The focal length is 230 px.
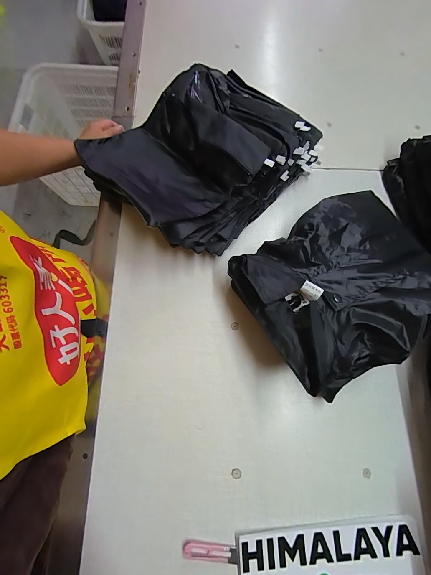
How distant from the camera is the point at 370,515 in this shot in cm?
36.9

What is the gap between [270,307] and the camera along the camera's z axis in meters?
0.36

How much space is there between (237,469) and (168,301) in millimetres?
314

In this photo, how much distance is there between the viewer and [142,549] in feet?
1.16

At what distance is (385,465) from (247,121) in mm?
678

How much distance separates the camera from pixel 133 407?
39.9cm

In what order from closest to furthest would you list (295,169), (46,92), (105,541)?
(105,541)
(295,169)
(46,92)

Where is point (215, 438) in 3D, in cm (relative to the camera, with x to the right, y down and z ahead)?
(-0.1, 26.0, 39.5)

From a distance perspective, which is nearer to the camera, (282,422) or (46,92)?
(282,422)

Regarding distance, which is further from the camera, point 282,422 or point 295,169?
point 295,169

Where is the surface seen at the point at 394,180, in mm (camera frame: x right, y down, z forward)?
(391, -234, 517)

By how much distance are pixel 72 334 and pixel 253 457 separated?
1.154ft

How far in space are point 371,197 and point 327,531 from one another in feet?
1.91

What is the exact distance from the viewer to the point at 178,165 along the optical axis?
49.3 centimetres

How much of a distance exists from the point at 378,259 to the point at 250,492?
1.446 ft

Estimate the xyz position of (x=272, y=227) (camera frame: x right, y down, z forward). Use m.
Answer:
(0.123, -0.129, 0.503)

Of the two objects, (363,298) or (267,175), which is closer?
(363,298)

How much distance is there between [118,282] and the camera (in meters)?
0.46

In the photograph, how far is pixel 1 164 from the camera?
0.35 metres

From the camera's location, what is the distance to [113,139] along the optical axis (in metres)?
0.48

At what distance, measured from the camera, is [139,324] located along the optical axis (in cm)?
43.5

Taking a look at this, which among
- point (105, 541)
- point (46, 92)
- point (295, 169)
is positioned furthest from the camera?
point (46, 92)

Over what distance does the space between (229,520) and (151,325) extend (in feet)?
1.11
